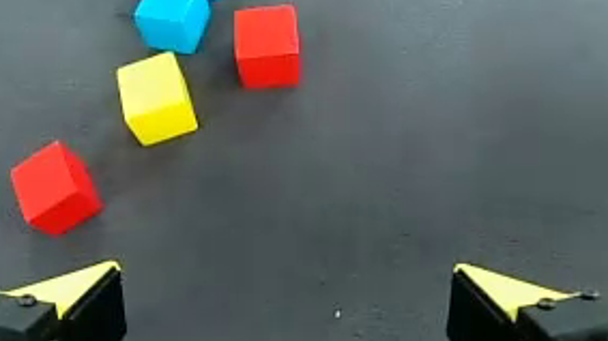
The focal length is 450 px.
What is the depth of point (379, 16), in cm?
25.9
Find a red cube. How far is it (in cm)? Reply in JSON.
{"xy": [56, 194], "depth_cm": 18.8}
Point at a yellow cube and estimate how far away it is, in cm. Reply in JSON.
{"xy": [157, 106], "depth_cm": 20.7}
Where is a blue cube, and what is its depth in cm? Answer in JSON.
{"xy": [170, 16], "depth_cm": 22.9}
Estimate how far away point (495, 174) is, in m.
0.21
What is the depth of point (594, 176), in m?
0.20
